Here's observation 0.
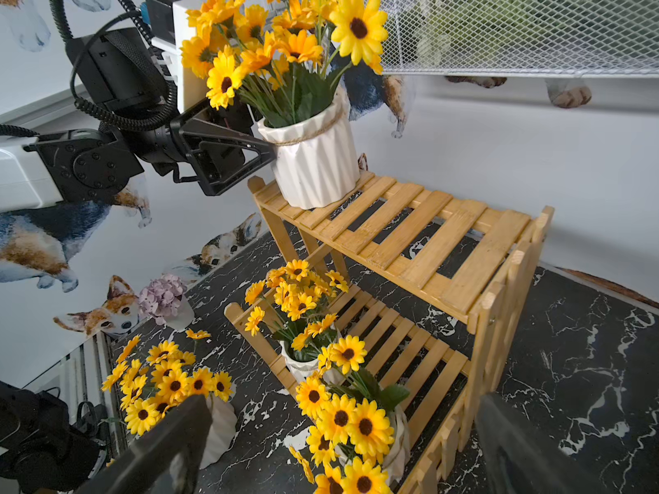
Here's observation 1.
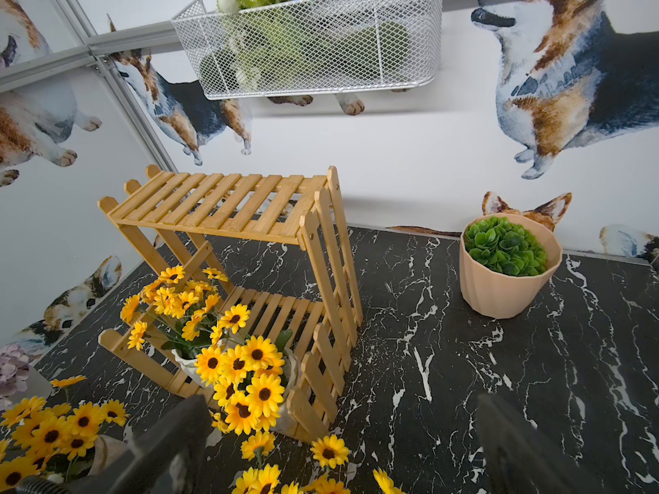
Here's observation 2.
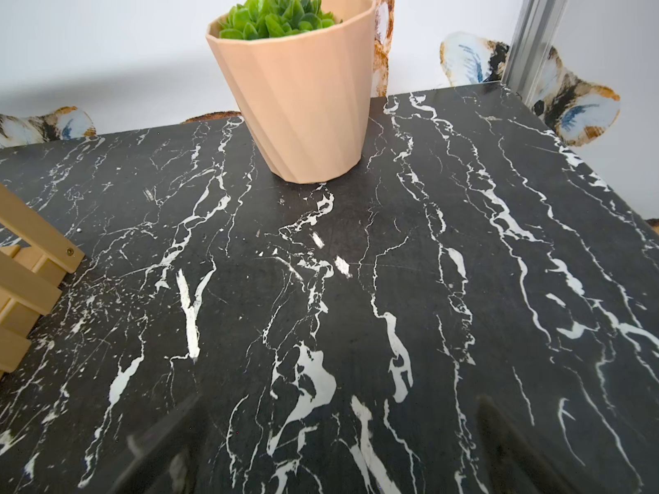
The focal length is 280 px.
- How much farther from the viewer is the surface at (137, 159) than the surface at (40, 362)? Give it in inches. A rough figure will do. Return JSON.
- {"result_in": 6}
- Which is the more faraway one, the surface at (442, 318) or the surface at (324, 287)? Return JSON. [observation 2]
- {"result": "surface at (324, 287)"}
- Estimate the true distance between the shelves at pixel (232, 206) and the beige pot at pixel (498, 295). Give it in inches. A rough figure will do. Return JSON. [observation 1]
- {"result_in": 15}
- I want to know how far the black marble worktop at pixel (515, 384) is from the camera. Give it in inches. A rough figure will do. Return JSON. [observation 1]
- {"result_in": 15}
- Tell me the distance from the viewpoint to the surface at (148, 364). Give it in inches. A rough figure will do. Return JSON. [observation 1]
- {"result_in": 18}
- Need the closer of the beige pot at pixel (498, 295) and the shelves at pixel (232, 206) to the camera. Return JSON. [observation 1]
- {"result": "shelves"}
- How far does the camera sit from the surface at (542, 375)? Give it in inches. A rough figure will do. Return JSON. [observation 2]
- {"result_in": 6}
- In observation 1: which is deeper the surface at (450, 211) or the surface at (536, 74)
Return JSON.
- {"result": "surface at (450, 211)"}
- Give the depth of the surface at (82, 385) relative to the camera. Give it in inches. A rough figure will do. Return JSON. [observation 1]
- {"result_in": 21}
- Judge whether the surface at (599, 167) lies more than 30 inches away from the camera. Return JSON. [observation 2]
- {"result": false}
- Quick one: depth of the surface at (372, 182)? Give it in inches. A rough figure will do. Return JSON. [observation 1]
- {"result_in": 25}
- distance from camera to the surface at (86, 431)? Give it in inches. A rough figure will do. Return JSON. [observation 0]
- {"result_in": 19}
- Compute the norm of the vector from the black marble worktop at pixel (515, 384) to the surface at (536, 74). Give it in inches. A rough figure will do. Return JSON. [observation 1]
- {"result_in": 17}
